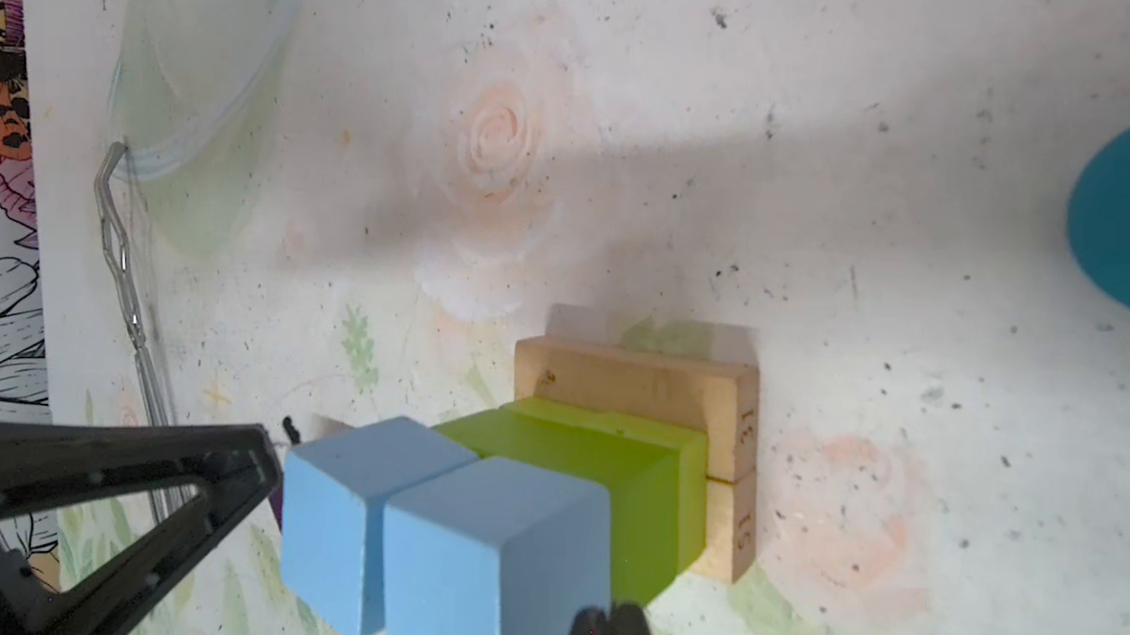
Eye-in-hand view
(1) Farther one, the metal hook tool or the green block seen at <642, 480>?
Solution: metal hook tool
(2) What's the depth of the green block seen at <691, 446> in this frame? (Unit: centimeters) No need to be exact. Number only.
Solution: 15
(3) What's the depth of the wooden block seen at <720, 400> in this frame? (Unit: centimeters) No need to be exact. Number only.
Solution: 16
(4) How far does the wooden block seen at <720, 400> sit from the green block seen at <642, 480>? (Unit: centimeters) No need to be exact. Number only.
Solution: 3
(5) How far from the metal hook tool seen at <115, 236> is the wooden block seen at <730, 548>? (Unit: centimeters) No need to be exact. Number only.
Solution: 40
